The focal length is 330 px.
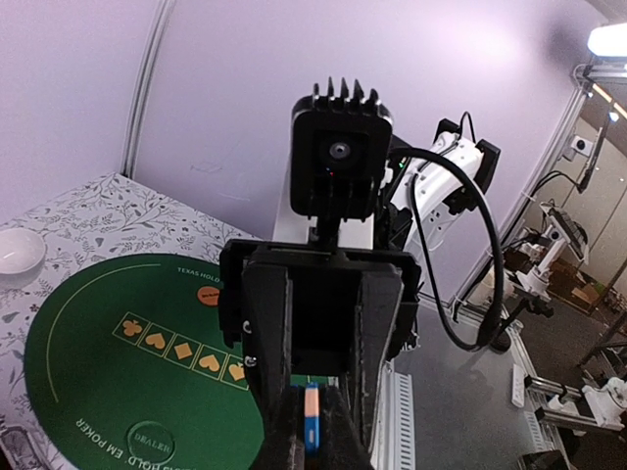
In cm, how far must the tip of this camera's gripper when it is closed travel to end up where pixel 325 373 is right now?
7.7

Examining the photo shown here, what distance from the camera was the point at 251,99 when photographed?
755mm

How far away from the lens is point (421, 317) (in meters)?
0.790

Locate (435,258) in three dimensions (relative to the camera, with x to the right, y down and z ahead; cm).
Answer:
(34.0, 7.8, 86.5)

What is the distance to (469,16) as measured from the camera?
0.586 m

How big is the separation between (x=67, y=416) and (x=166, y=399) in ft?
0.457

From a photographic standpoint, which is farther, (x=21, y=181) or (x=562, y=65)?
(x=562, y=65)

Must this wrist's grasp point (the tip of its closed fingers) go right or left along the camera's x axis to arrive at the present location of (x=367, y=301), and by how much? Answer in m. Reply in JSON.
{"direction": "right", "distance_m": 0.023}

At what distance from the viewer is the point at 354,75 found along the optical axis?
696 mm

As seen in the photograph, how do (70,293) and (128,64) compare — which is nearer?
(70,293)

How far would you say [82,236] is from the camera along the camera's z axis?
57.1cm

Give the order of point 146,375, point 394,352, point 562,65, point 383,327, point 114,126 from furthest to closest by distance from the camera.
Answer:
1. point 114,126
2. point 562,65
3. point 146,375
4. point 394,352
5. point 383,327

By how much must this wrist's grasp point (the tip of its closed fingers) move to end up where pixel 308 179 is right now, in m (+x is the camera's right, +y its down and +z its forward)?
(-0.001, -0.073, 0.042)

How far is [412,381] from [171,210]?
676mm

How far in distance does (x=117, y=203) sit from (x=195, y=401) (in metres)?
0.533

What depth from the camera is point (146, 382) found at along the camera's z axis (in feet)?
1.286

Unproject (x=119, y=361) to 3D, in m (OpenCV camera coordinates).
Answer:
(-0.272, 0.187, 0.397)

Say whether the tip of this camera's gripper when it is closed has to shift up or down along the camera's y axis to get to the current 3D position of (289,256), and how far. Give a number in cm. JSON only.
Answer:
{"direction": "up", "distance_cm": 4.0}

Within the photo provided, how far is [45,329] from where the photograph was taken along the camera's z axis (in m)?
0.373

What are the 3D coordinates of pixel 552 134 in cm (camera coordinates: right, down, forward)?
(59.5, -23.6, 65.3)

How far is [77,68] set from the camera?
1.732 feet

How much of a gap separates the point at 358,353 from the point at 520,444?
697 mm

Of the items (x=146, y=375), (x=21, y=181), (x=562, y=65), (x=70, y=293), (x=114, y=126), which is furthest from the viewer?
(x=114, y=126)

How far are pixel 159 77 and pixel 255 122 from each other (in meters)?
0.305

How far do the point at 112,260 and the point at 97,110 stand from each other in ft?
1.261

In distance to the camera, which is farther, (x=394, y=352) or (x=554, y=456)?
(x=554, y=456)

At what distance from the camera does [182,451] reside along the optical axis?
12.95 inches
